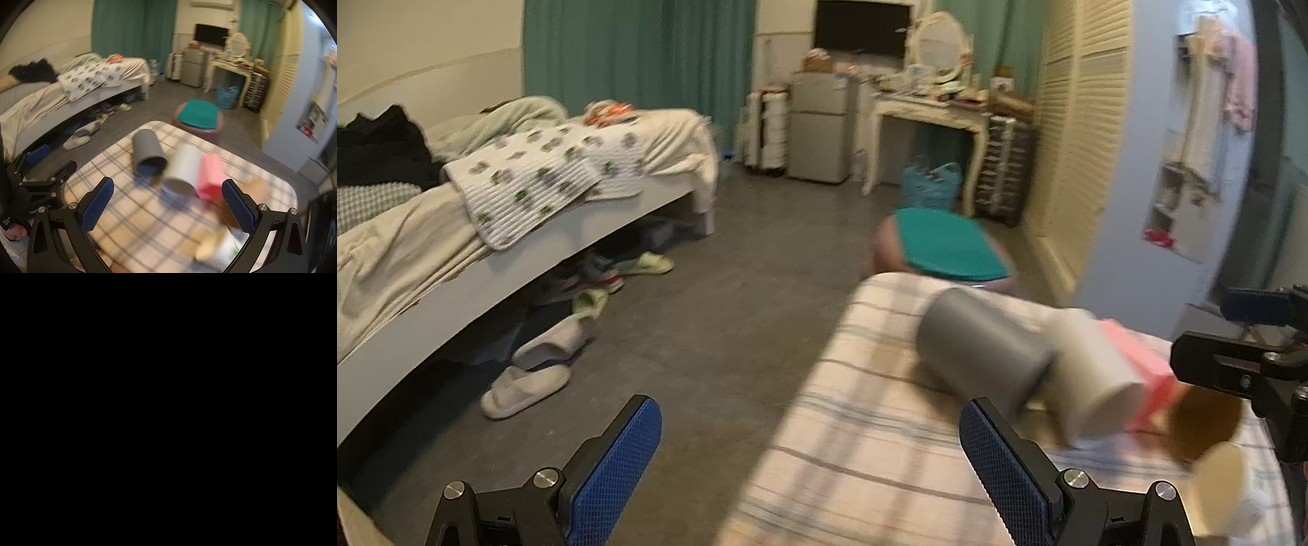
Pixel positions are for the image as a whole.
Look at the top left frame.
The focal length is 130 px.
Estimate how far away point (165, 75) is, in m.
2.837
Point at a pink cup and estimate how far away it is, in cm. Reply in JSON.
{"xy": [209, 174], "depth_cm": 23.8}
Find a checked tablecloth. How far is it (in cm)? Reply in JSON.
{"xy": [130, 212], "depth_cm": 22.1}
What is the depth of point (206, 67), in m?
2.323
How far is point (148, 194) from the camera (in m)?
0.256
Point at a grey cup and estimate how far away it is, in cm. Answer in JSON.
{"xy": [148, 153], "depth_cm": 25.3}
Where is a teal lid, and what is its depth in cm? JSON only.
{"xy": [197, 117], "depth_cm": 60.3}
